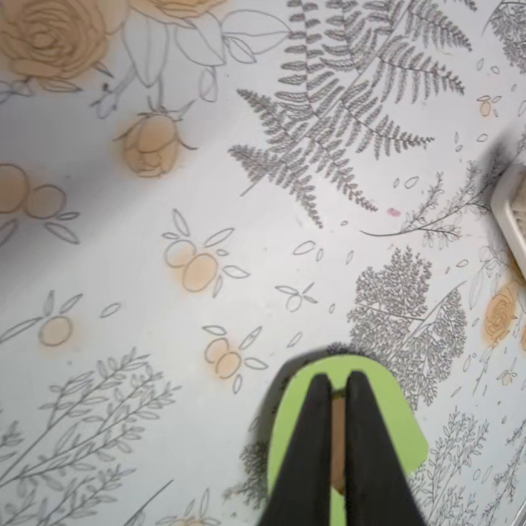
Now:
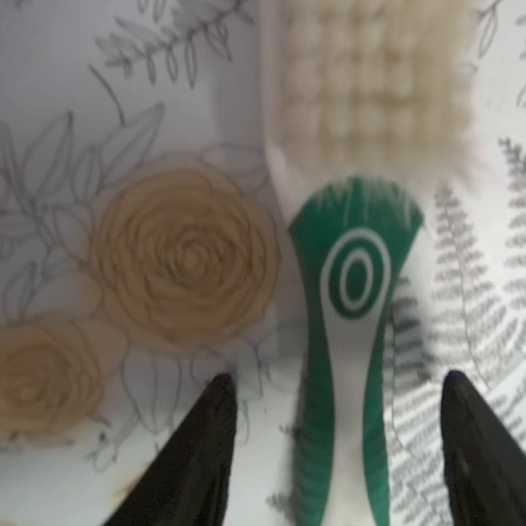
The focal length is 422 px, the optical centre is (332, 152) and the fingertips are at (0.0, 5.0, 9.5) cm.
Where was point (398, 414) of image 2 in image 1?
[310, 87]
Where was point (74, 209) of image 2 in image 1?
out of view
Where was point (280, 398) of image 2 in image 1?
[238, 67]
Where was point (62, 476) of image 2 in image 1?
[69, 121]
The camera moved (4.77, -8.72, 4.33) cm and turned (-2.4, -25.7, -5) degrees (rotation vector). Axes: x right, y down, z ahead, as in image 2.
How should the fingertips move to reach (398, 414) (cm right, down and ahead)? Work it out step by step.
In image 1: (310, 87)
Lens distortion: small
Without the rotation = (310, 87) rotated by (2.4, 25.7, 5) degrees = (517, 69)
Shift in y = 69 − 414 = -345 px
Pixels from centre = 69 − 152 = -83 px
Depth = (focal length × move down − pixels from centre × move ahead) ÷ shift = (422 × (-8.72) − (-83) × 4.33) ÷ (-345) = (-3679.84 − (-359.39)) ÷ (-345) = -3320.45 ÷ (-345) = 9.6 cm
Right of the camera ≈ 1.5 cm
Down from the camera ≈ 5.6 cm
Offset = (right, down, depth) − fingertips = (1.5, 5.6, 9.6) − (0.0, 5.0, 9.5) = (1.5, 0.6, 0.1) cm
Between the fingers? yes
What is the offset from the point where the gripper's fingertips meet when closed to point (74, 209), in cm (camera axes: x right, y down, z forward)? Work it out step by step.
In image 1: out of view, so can't triangulate
Depth by eye ≈ 8.5 cm
Right of the camera = (x − centre x) × depth ÷ focal length = (74 − 332) × 8.5 ÷ 422 = -5.2 cm
Down from the camera = (y − centre y) × depth ÷ focal length = (209 − 152) × 8.5 ÷ 422 = 1.1 cm
Offset = (right, down, depth) − fingertips = (-5.2, 1.1, 8.5) − (0.0, 5.0, 9.5) = (-5.2, -3.9, -1.0) cm
Between the fingers? no
